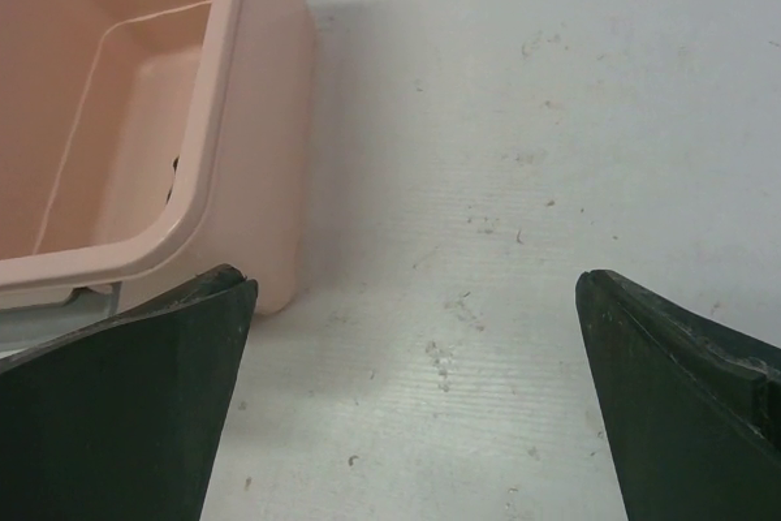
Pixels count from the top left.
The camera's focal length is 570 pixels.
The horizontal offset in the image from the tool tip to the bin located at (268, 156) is 8.4 cm left.
